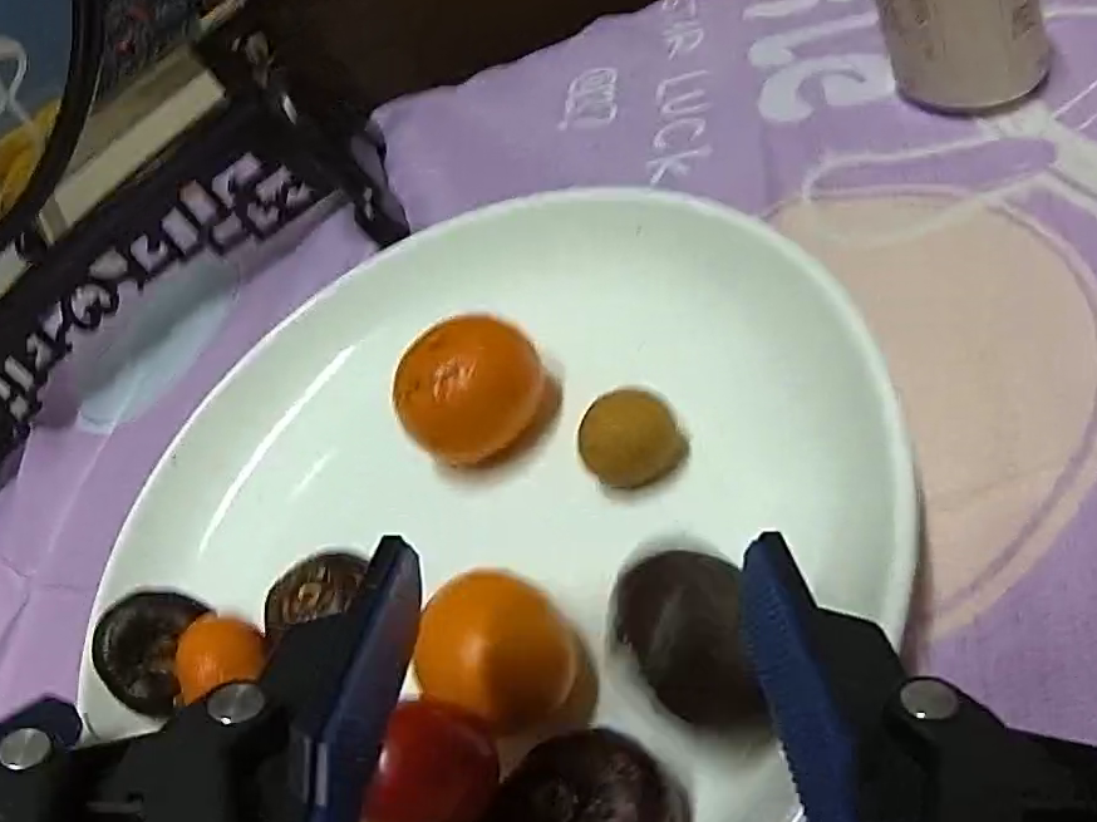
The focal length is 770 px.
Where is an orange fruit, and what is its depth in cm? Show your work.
Position in the image: (468, 379)
Edge pixels: (415, 442), (523, 334)
Apparent span = sqrt((523 - 415)^2 + (442 - 334)^2) = 153 px
Real span: about 4.4 cm
Distance from the camera = focal length * real span / apparent span = 770 * 4.4 / 153 = 22.1 cm
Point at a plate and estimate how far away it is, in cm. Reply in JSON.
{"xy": [684, 300], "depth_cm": 22.3}
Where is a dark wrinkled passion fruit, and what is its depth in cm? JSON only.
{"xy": [141, 628], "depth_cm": 19.3}
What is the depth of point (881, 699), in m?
0.077
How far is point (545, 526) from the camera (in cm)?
20.5
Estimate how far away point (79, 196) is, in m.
0.371
